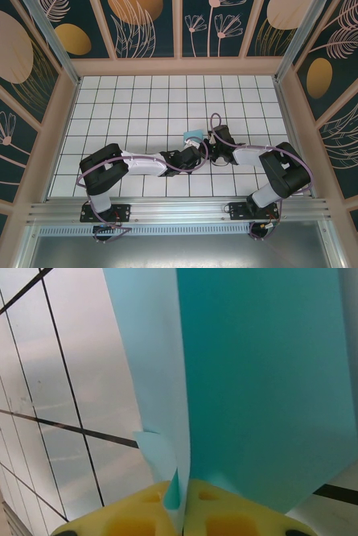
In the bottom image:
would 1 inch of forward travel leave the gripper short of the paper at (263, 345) No.
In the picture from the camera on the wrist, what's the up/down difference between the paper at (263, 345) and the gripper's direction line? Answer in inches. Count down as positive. -1.7
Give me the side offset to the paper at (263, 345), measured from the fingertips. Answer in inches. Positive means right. 0.9
